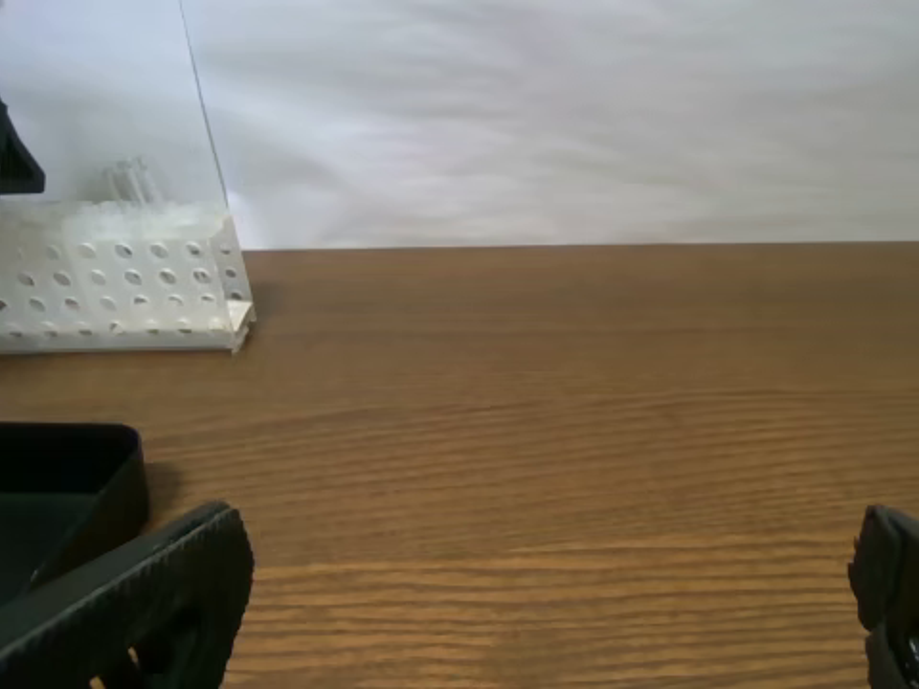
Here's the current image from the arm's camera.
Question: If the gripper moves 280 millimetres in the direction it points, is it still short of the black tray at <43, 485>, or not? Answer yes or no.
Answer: no

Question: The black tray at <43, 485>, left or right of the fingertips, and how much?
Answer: 268 millimetres to the left

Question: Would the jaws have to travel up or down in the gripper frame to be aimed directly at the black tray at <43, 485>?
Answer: down

